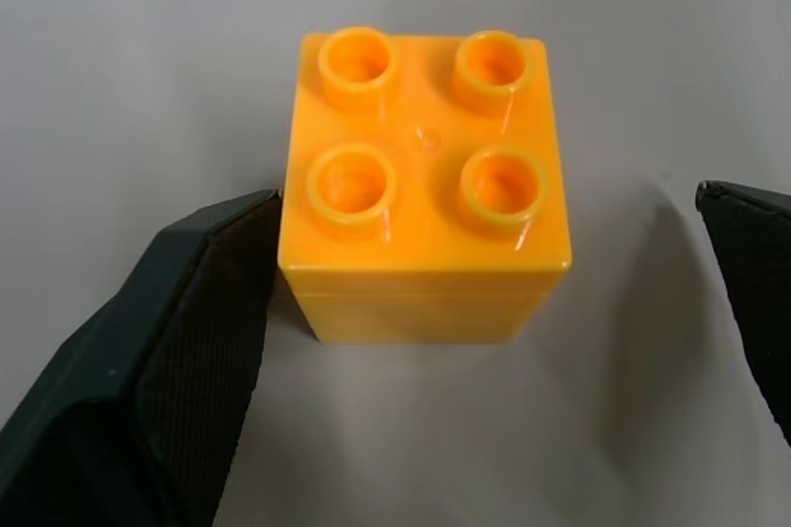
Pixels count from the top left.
What does the yellow-orange cube measure across (mm)? Leave out the unit.
35
Checking: how far is the yellow-orange cube from my camera right now (mm)? Leave out the unit.
75
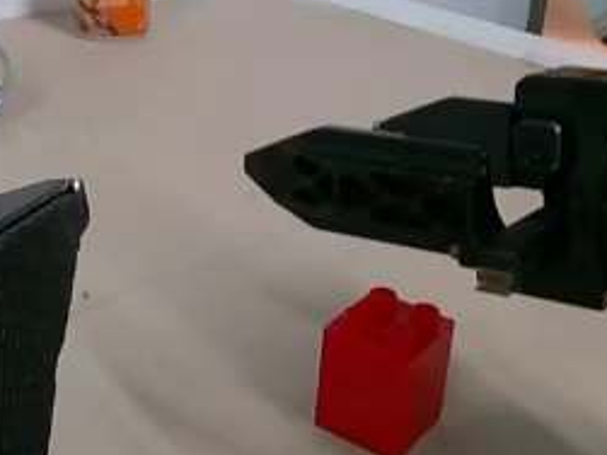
What does the red cube measure across (mm)? Leave out the unit.
41
Checking: how far is the red cube from my camera right now (mm)? Leave out the unit.
290
